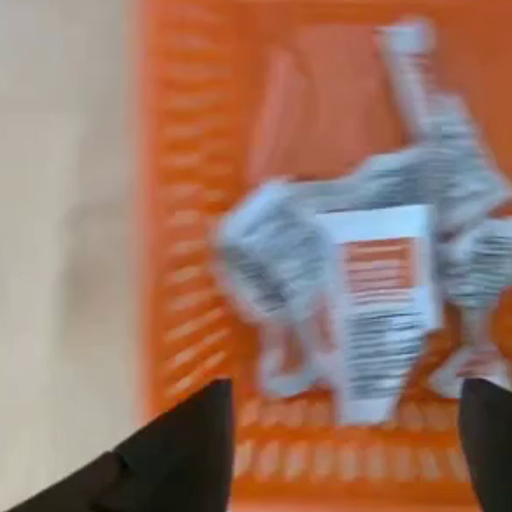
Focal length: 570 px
Is the packet at (383, 295) thinner than 1 centimeter in width? Return a boolean.
false
Right or left: which way would the packet at (383, 295) need to move to be horizontally centred in the frame?
left
